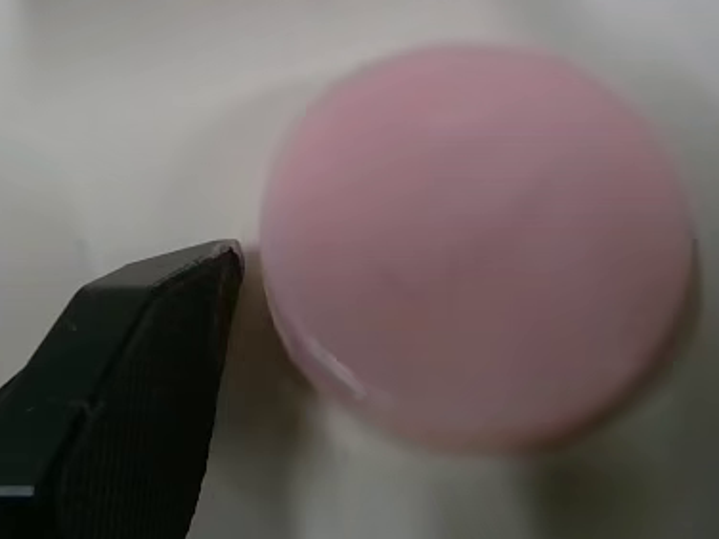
please estimate depth for the spot at (647, 44)
[meters] Round it. 0.12
I'm trying to figure out how much farther back the spot at (8, 134) is than the spot at (488, 343). Any idea (meters)? Round it. 0.03
Distance of the spot at (500, 157) from the lens (meters)? Round it. 0.10
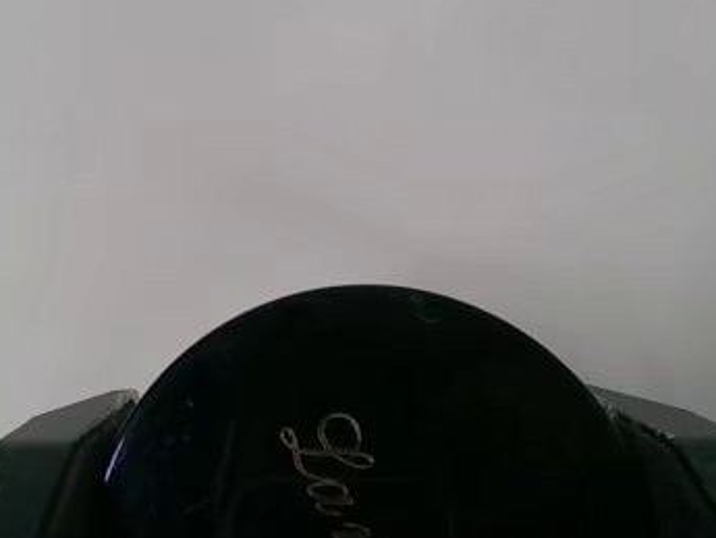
please estimate depth for the spot at (243, 435)
[meters] Round it. 0.07
Distance of the spot at (11, 460) from the lens (meters)? Round it. 0.07
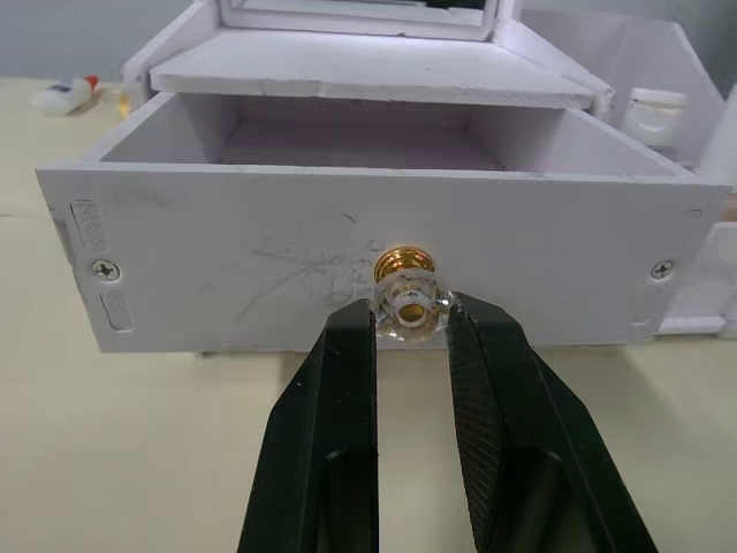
please estimate depth for the spot at (523, 375)
[meters] Round it. 0.07
Distance of the spot at (470, 489) from the lens (meters)? Round it. 0.07
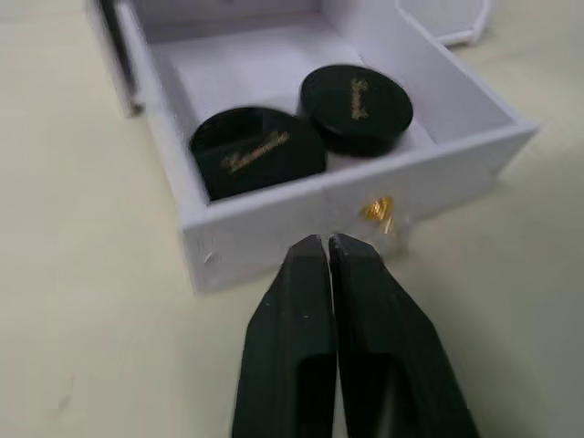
please estimate depth for the spot at (284, 172)
[meters] Round it. 0.13
Distance of the spot at (231, 265) from the lens (meters)? Round it. 0.13
